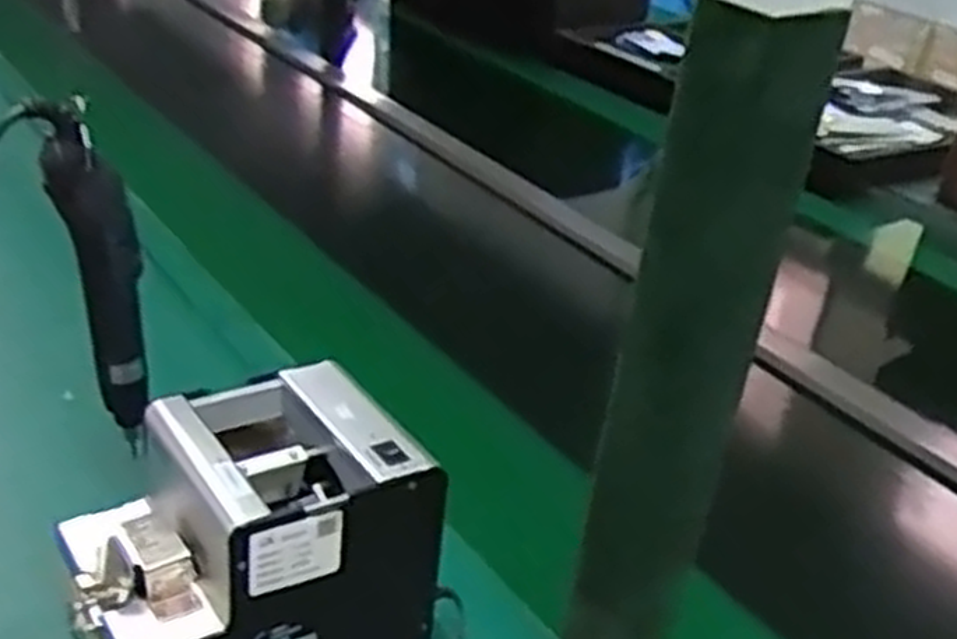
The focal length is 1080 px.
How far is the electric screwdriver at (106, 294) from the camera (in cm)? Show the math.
Opposite edges: (46, 101), (140, 442)
Real span parallel to the image plane ≈ 21.7 cm
Apparent span = √((140 - 46)² + (442 - 101)²) = 354 px
Distance = focal length × real span / apparent span = 1080 × 21.7 / 354 = 66.2 cm
